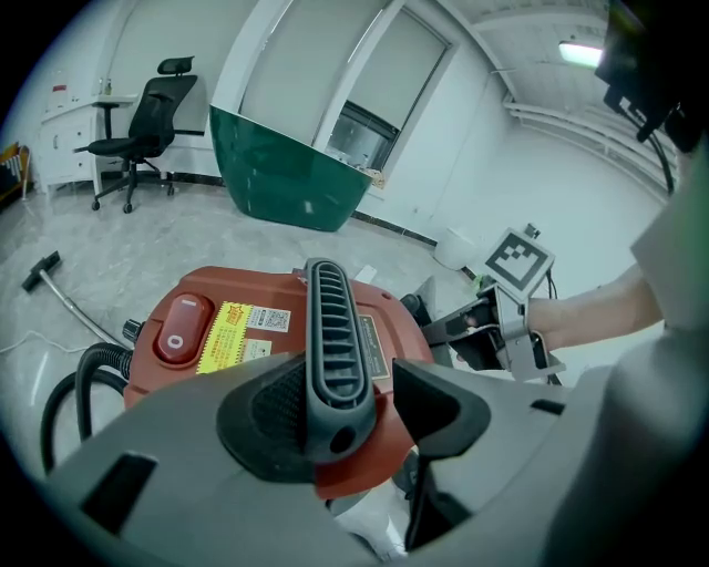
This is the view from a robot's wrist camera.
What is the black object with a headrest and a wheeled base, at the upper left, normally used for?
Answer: It is normally used for sitting at a desk.
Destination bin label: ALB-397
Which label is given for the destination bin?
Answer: The destination bin label is ALB-397.
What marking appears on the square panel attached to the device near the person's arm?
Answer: A blocky black-and-white fiducial pattern
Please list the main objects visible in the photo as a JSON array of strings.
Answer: ["red vacuum cleaner", "dark grey slotted attachment", "black hose", "office chair", "green bathtub-shaped object", "white cabinet", "window blinds", "floor cleaning head with metal tube", "ceiling light"]
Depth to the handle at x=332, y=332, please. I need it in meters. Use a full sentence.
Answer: The estimated depth of the handle at x=332, y=332 from the camera is 0.10 m.
